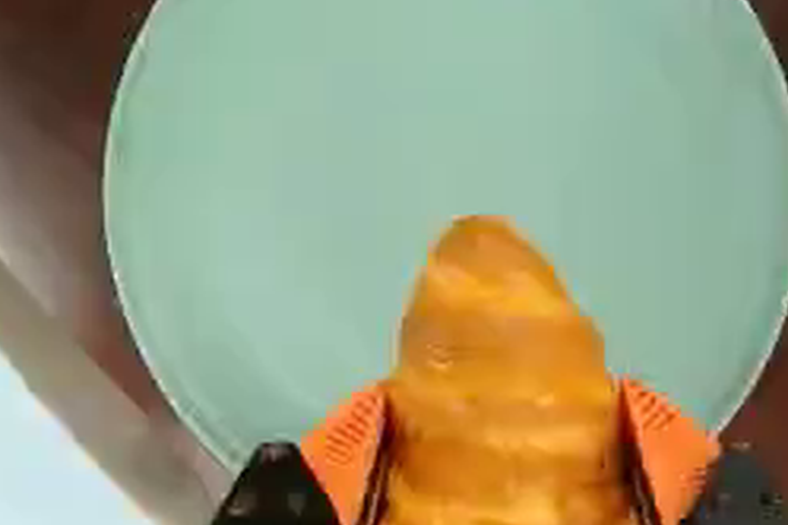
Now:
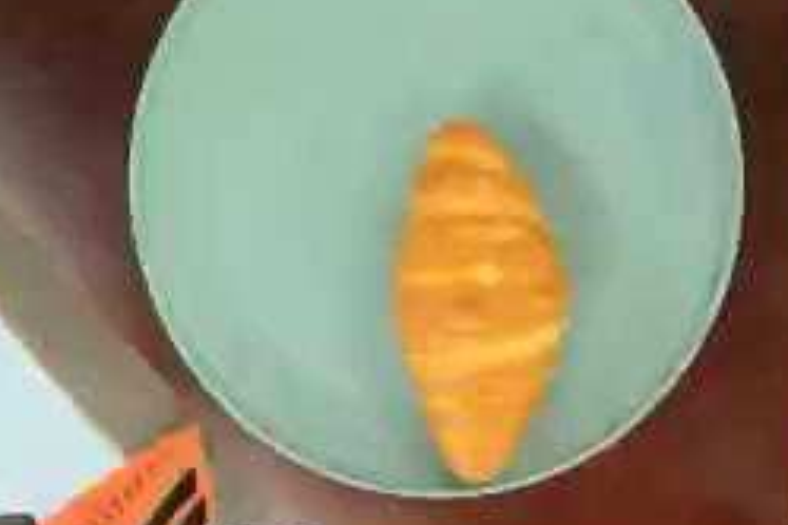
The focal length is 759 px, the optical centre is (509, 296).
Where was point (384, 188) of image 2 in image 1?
[391, 206]
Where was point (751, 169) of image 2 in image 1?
out of view
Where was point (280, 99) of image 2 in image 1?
[274, 105]
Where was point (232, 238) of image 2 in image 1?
[220, 261]
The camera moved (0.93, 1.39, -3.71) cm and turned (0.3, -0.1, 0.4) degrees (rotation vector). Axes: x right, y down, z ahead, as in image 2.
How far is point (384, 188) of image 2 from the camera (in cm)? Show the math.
Match in image 1: (391, 206)
Lens distortion: small
Corrected for the turn = (391, 206) rotated by (-0.3, 0.1, -0.4) degrees = (392, 211)
Disparity in y = 211 − 188 = 23 px
Pixels from centre = 211 − 296 = -85 px
Depth = (focal length × move down − pixels from centre × move ahead) ÷ disparity = (759 × 1.39 − (-85) × (-3.71)) ÷ 23 = (1055.01 − 315.35) ÷ 23 = 739.66 ÷ 23 = 32.2 cm
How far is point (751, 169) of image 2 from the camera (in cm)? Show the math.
Match in image 1: out of view, so can't triangulate
Estimated depth ≈ 31.0 cm
